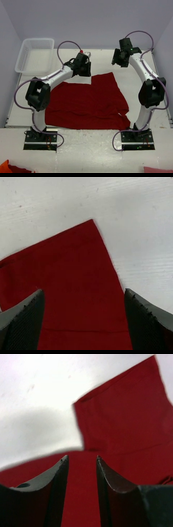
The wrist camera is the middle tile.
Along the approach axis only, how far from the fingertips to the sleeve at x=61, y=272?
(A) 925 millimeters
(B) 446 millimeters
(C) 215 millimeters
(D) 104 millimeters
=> D
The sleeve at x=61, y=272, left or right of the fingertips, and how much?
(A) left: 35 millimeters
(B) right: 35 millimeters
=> A
